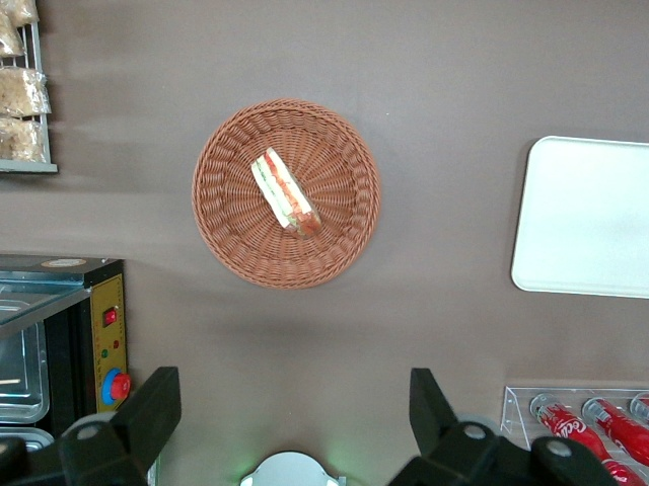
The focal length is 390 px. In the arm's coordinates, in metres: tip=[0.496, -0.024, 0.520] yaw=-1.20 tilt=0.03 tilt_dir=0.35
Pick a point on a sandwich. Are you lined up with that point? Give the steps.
Sandwich: at (286, 192)
Where the gripper would land: (318, 239)
Gap right in the picture ≈ -0.042 m
Gap up in the picture ≈ 0.077 m
Picture right, in the arm's axes = (cos(yaw), sin(yaw)) = (cos(-1.20), sin(-1.20)) = (0.362, -0.932)
Picture up, in the arm's axes = (-sin(yaw), cos(yaw)) = (0.932, 0.362)
Move = gap right × picture right + gap up × picture up = -0.042 × (0.362, -0.932) + 0.077 × (0.932, 0.362) = (0.057, 0.067) m
New position = tip + move = (0.496, -0.024) + (0.057, 0.067) = (0.553, 0.043) m
Distance to move = √(0.057² + 0.067²) = 0.088 m
Lined up (within 0.02 m)? 0.088 ≥ 0.02, so no
